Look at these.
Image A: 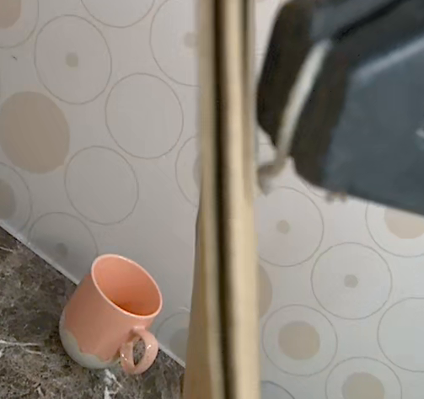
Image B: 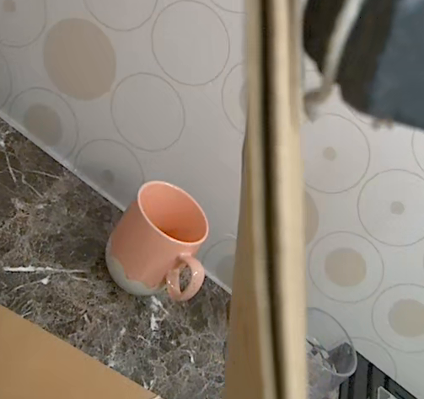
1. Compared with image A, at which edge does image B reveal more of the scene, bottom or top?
Bottom.
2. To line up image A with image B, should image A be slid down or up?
Up.
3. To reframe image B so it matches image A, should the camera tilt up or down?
Up.
